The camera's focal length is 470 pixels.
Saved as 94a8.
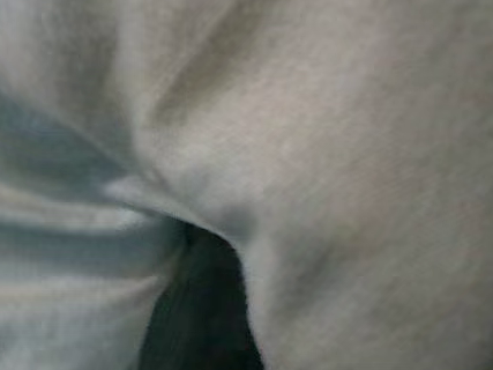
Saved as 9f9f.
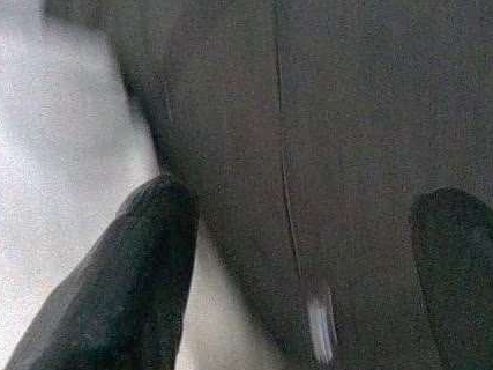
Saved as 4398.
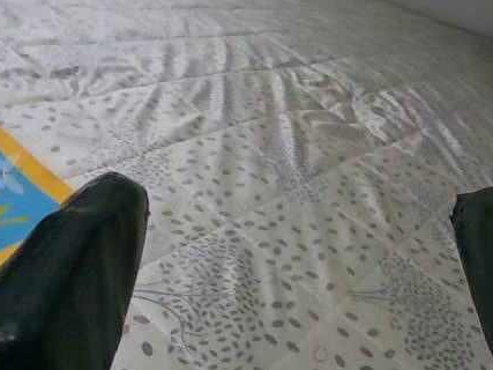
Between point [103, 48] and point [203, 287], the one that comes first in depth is point [203, 287].
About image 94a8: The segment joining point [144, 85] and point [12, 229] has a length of 45 millimeters.
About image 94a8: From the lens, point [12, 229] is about 86 millimeters away.
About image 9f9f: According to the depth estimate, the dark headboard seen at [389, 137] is 174 millimeters from the camera.
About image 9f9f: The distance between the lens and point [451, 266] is 81 millimeters.
